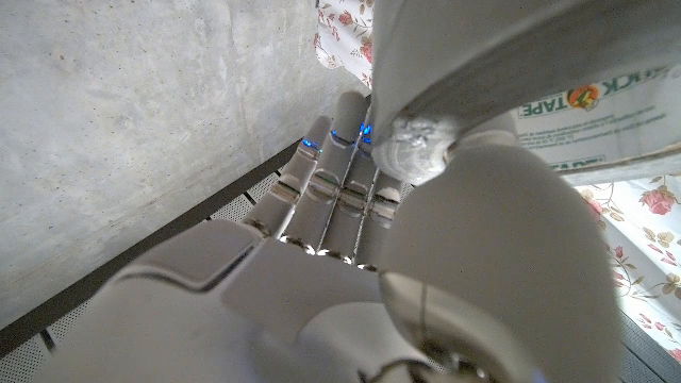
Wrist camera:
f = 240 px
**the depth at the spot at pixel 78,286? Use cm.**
89

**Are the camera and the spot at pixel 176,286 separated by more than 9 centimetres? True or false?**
false

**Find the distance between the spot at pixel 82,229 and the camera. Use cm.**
77

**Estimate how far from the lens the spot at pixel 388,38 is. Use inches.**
3

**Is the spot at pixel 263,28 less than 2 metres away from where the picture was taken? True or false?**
true

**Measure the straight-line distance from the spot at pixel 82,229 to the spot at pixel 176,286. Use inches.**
43

